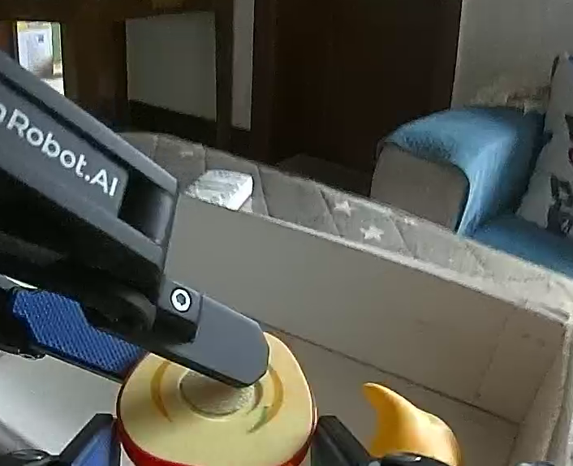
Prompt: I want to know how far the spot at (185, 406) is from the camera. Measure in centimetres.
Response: 14.3 centimetres

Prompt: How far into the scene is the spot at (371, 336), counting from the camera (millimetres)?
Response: 323 millimetres

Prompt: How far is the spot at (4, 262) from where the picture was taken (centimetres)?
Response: 10.9 centimetres

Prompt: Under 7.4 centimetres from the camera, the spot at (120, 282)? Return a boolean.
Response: false

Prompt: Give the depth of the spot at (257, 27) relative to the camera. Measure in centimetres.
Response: 233.7 centimetres

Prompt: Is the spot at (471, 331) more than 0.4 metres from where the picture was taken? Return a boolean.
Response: false

